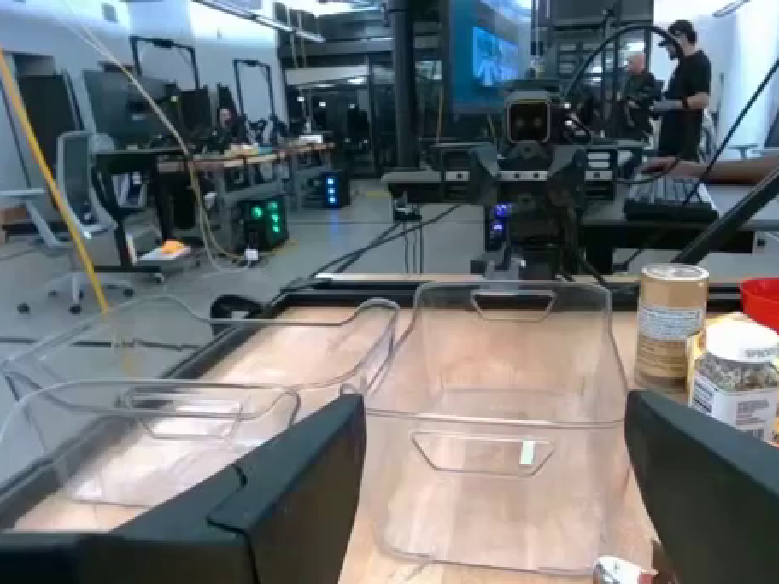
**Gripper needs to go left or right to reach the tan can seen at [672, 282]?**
Right.

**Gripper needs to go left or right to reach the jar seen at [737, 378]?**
Right.

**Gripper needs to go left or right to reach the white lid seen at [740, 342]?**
Right.

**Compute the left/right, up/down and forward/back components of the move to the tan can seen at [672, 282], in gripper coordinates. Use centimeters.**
19.6 centimeters to the right; 8.8 centimeters down; 37.7 centimeters forward.

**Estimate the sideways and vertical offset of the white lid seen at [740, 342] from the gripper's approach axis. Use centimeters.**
18.1 centimeters to the right; 8.3 centimeters down.

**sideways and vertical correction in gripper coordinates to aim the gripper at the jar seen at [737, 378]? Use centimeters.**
17.7 centimeters to the right; 10.3 centimeters down.

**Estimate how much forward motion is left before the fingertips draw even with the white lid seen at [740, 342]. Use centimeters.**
22.8 centimeters.

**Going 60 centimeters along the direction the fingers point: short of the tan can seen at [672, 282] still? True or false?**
False.

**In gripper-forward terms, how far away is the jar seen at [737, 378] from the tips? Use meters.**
0.218 meters.

